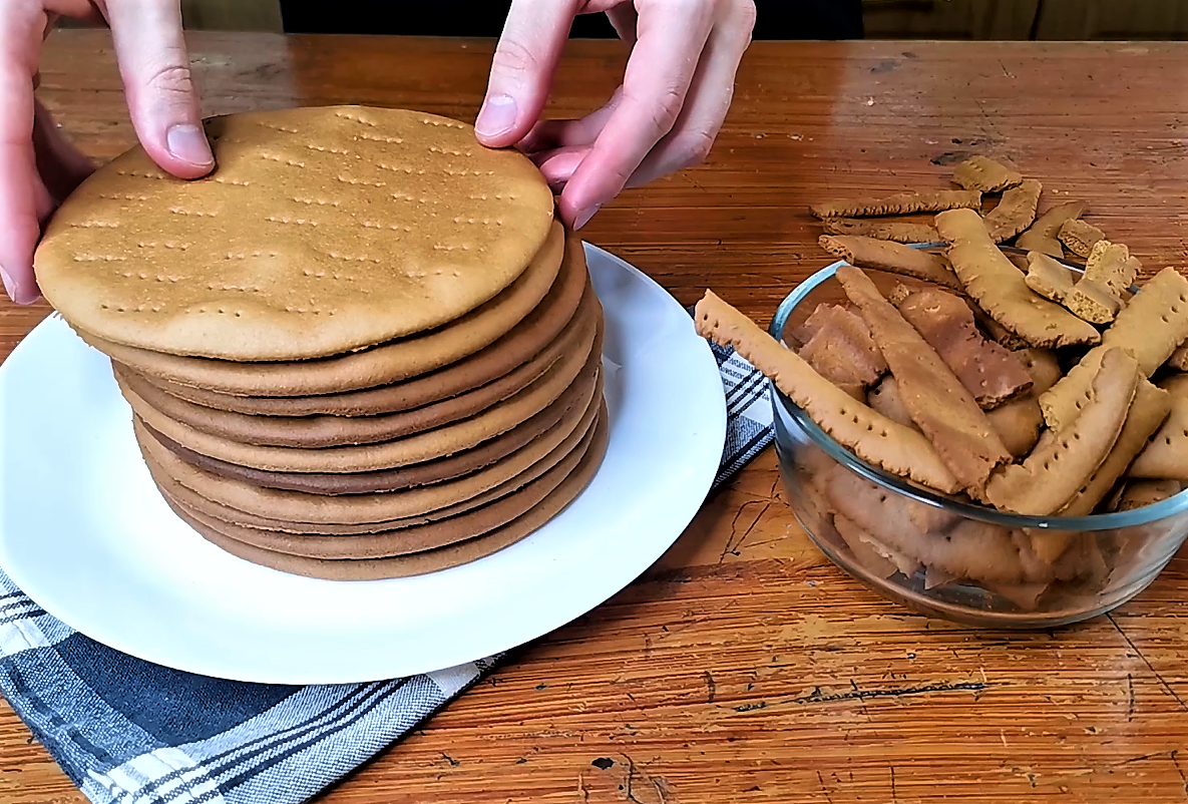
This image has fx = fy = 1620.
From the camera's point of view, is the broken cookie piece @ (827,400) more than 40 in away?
No
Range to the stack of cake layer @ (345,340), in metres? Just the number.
0.552
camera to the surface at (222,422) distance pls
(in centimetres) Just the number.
57.3
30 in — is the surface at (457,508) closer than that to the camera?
Yes
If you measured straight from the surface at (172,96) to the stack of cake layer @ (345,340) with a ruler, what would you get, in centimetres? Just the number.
15.0
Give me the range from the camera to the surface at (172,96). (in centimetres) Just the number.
63.4
